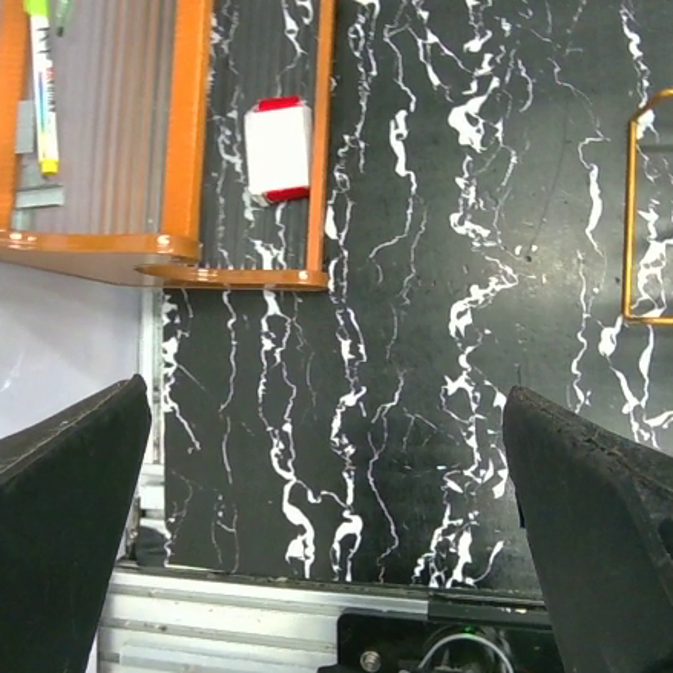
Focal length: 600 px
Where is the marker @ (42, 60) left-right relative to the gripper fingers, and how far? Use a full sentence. Centering the tool tip on the marker @ (42, 60) calls for a sideways translation of 17.5 centimetres to the left.
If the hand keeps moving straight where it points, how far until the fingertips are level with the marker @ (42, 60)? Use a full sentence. In the gripper's forward direction, the gap from the tips to the marker @ (42, 60) measures 27.0 centimetres.
